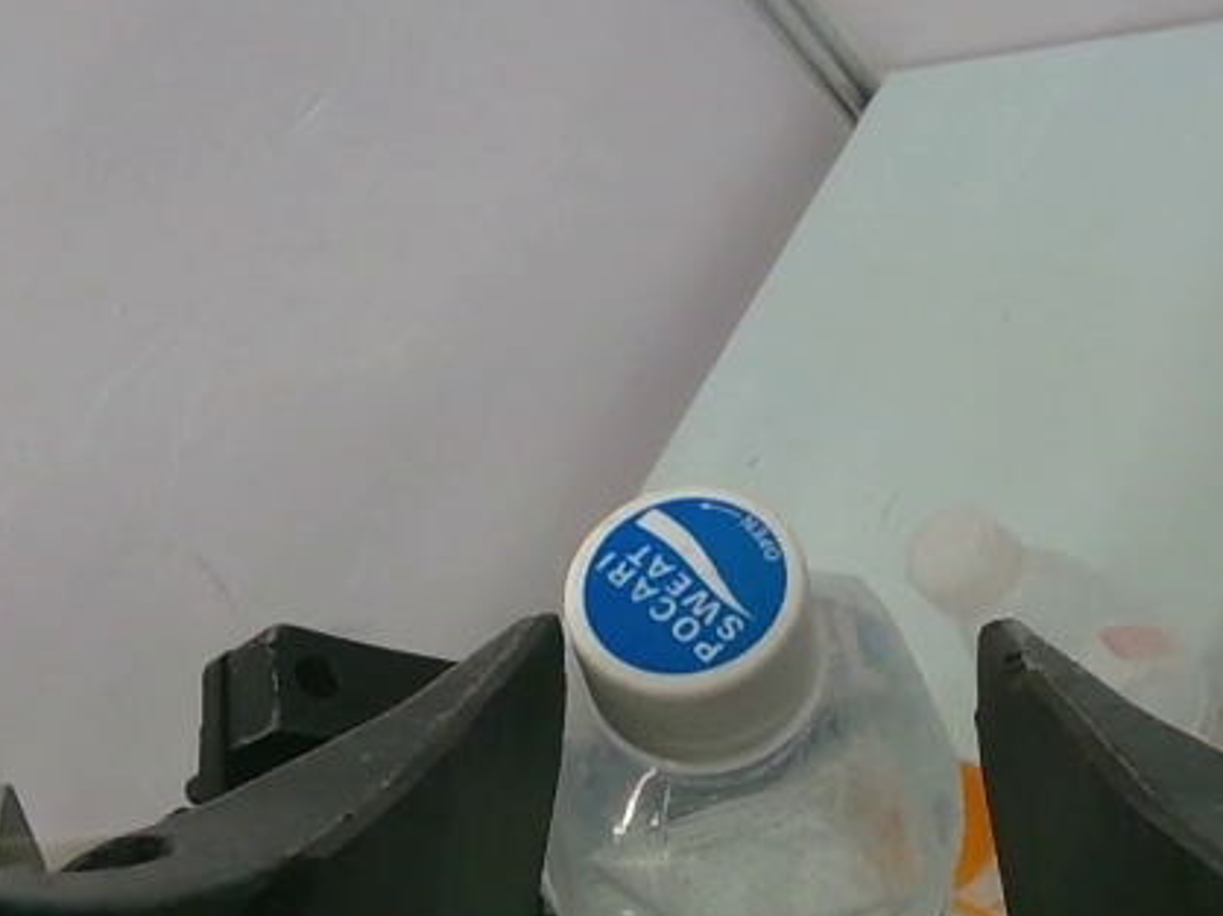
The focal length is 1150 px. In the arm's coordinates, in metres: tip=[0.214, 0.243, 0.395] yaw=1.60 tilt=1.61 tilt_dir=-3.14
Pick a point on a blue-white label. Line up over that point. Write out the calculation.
Blue-white label: pixel (689, 580)
Going straight down, the gripper lands at: (767, 646)
Offset right in the picture ≈ -0.001 m
Offset up in the picture ≈ 0.002 m
Picture right, in the arm's axes = (cos(yaw), sin(yaw)) = (cos(1.60), sin(1.60)) = (-0.029, 1.000)
Picture up, in the arm's axes = (-sin(yaw), cos(yaw)) = (-1.000, -0.029)
Move = offset right × picture right + offset up × picture up = -0.001 × (-0.029, 1.000) + 0.002 × (-1.000, -0.029) = (-0.002, -0.001) m
Target = tip + move = (0.214, 0.243) + (-0.002, -0.001) = (0.212, 0.242) m
Distance to move = √((-0.002)² + (-0.001)²) = 0.002 m
Already lined up (within 0.02 m)? 0.002 < 0.02, so yes
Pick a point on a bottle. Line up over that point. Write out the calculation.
Bottle: pixel (753, 829)
Going straight down, the gripper lands at: (767, 646)
Offset right in the picture ≈ -0.024 m
Offset up in the picture ≈ -0.008 m
Picture right, in the arm's axes = (cos(yaw), sin(yaw)) = (cos(1.60), sin(1.60)) = (-0.029, 1.000)
Picture up, in the arm's axes = (-sin(yaw), cos(yaw)) = (-1.000, -0.029)
Move = offset right × picture right + offset up × picture up = -0.024 × (-0.029, 1.000) + (-0.008) × (-1.000, -0.029) = (0.009, -0.024) m
Target = tip + move = (0.214, 0.243) + (0.009, -0.024) = (0.223, 0.219) m
Distance to move = √(0.009² + (-0.024)²) = 0.026 m
Already lined up (within 0.02 m)? 0.026 ≥ 0.02, so no
